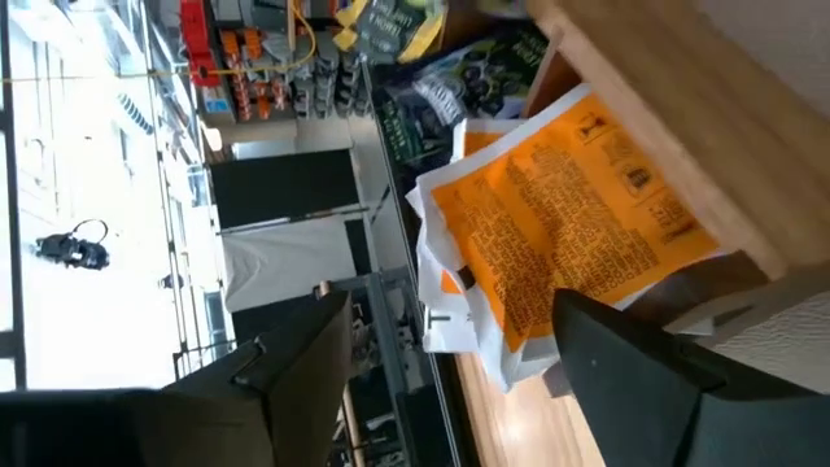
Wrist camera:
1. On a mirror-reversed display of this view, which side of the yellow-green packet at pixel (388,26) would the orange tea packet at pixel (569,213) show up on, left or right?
left
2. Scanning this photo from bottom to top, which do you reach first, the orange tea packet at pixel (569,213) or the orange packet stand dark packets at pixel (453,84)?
the orange tea packet
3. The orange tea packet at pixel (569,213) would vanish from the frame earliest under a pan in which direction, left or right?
left
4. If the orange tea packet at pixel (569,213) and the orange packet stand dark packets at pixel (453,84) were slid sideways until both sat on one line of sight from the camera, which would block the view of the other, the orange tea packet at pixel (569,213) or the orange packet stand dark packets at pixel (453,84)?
the orange tea packet
